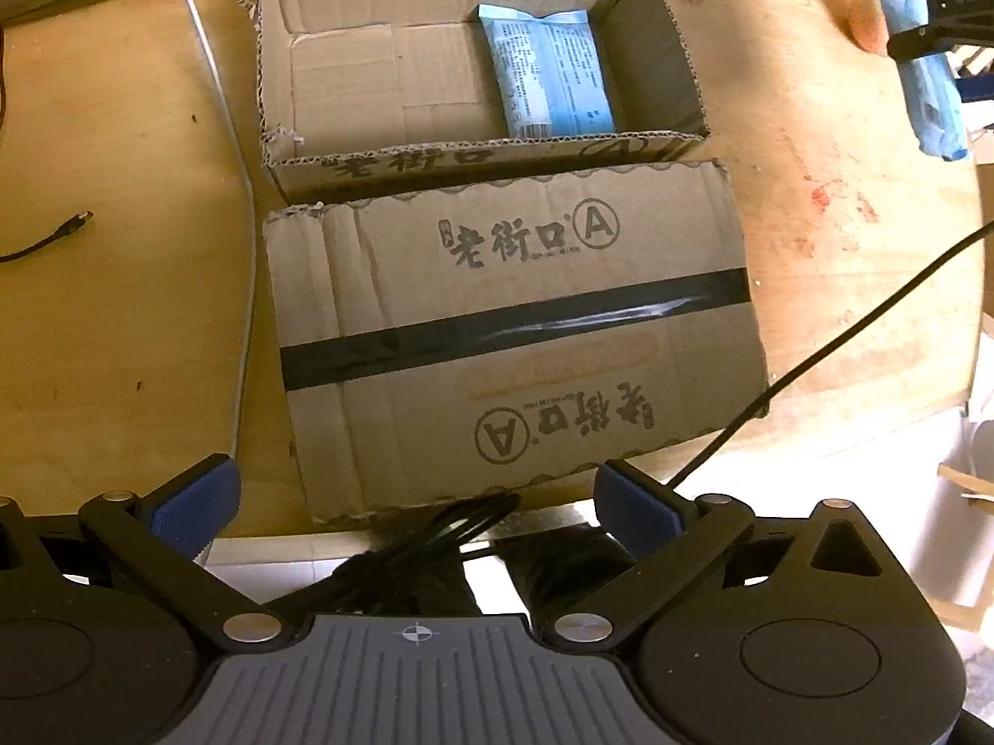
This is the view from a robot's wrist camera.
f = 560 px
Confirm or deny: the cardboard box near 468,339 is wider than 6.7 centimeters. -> yes
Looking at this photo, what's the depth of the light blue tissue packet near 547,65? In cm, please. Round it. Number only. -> 30
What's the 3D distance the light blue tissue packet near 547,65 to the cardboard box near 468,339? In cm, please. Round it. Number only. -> 19
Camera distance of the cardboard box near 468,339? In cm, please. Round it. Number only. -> 23
